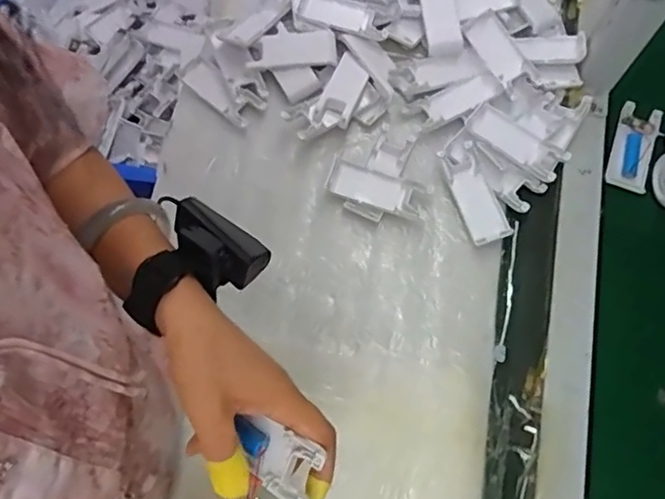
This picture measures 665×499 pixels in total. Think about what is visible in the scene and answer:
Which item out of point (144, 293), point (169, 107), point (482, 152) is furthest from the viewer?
point (169, 107)

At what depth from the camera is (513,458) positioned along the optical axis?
517 mm

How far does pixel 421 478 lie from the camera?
0.498 m

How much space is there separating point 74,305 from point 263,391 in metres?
0.120

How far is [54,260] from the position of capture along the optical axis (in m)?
0.286

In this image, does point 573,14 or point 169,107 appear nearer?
point 573,14

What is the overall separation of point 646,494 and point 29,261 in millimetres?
555

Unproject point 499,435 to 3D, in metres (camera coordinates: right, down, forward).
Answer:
(0.147, 0.163, 0.525)

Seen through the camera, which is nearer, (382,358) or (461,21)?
(382,358)

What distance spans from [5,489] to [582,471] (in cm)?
45.6

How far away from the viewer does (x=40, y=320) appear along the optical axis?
0.906 ft

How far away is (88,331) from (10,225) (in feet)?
0.230

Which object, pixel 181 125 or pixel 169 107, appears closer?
pixel 181 125

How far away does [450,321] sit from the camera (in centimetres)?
54.4

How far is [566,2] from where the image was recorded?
2.203 ft

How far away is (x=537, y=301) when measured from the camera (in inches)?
22.12

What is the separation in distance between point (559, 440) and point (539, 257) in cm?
16.7

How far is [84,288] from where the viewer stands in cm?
30.2

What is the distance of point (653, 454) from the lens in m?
0.544

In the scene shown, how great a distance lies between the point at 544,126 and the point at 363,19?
227mm

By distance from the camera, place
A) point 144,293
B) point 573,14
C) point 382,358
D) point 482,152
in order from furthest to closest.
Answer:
point 573,14, point 482,152, point 382,358, point 144,293

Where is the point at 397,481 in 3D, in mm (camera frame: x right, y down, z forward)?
(55, 193, 499)

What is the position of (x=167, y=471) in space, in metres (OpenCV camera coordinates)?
(-0.131, 0.175, 0.466)
